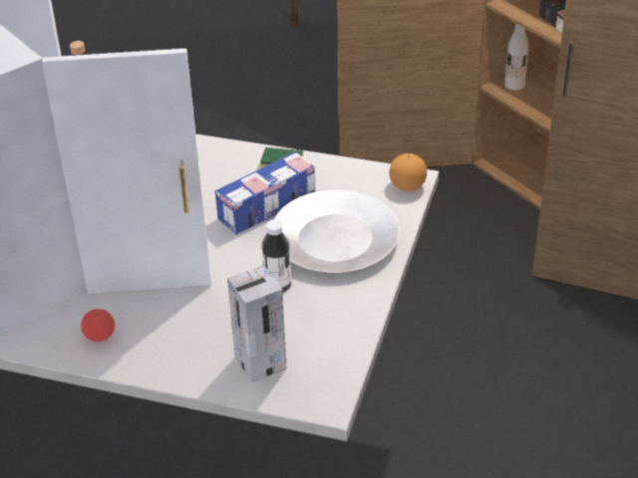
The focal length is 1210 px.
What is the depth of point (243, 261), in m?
2.438
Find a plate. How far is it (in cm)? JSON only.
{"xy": [338, 230], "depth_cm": 249.9}
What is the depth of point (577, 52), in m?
2.891
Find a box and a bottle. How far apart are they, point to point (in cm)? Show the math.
Box: pixel (264, 192), depth ≈ 249.0 cm
Bottle: pixel (277, 254), depth ≈ 229.8 cm
Offset in the image plane ≈ 12.9 cm
Depth offset = 249.0 − 229.8 = 19.2 cm
Straight-line distance = √(offset in the image plane² + depth offset²) = √(12.9² + 19.2²) = 23.1 cm
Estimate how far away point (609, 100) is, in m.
2.941
